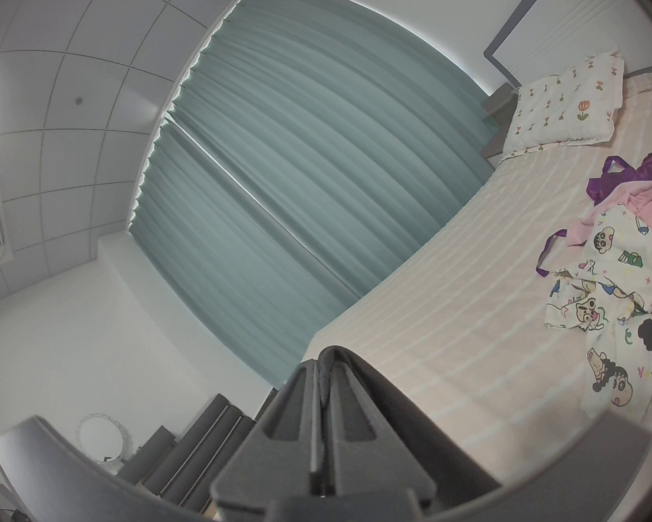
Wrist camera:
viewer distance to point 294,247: 1.59 metres
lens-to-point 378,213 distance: 1.36 metres
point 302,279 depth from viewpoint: 1.66 metres
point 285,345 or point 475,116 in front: point 475,116
